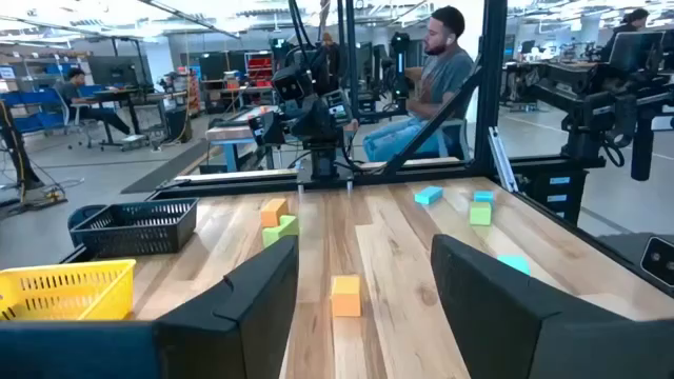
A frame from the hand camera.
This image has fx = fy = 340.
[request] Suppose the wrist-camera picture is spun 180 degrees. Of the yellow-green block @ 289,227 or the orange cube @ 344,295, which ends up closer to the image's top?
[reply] the orange cube
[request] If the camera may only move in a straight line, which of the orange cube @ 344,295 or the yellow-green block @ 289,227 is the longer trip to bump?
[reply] the yellow-green block
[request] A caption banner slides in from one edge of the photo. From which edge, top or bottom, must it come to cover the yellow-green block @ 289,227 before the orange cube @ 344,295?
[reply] top
